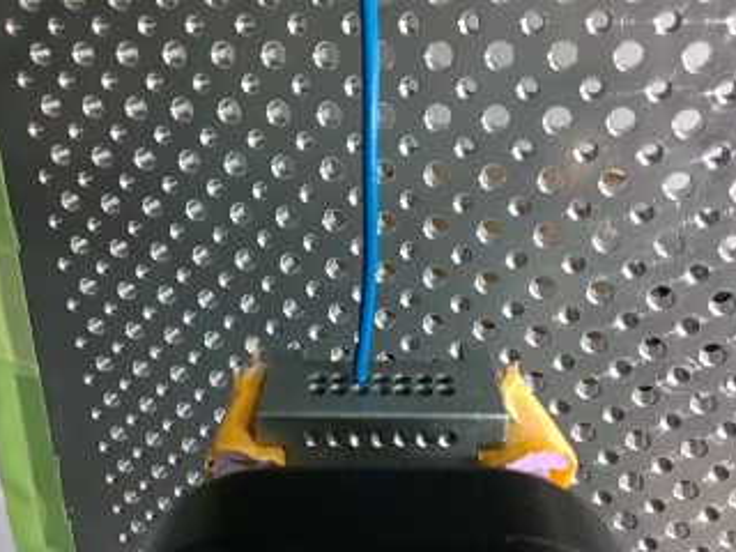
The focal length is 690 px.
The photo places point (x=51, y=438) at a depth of 0.364 m.
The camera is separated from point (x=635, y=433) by 0.270 m.
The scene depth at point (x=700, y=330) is 0.245 m.
